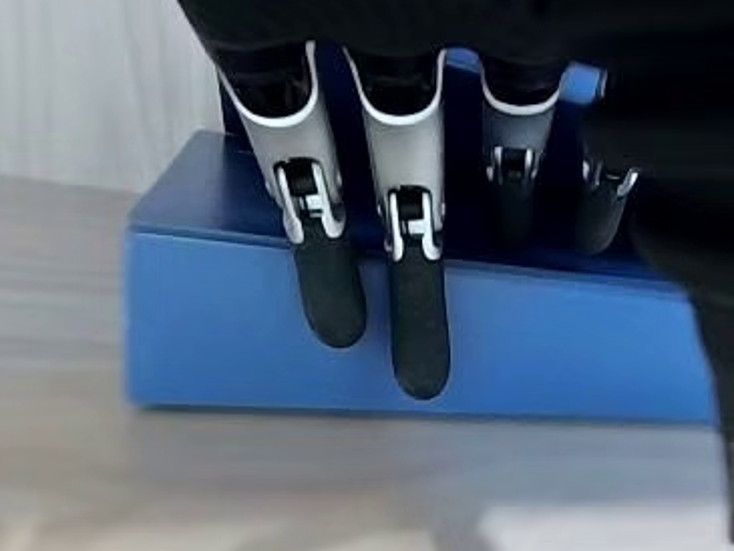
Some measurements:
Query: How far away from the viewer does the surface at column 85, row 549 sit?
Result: Approx. 12.6 cm
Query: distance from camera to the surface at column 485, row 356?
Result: Approx. 17.2 cm
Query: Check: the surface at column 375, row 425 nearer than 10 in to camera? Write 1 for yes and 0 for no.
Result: 1
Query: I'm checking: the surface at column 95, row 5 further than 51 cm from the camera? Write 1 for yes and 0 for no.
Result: 0
